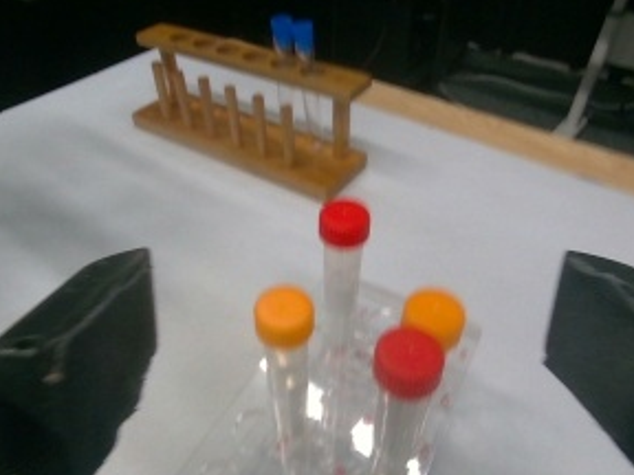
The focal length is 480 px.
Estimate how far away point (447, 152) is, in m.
0.450
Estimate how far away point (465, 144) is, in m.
0.462
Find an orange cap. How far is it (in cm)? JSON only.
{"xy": [282, 306], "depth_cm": 16.4}
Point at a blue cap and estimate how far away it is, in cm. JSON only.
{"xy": [282, 23], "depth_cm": 36.8}
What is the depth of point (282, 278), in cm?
33.9
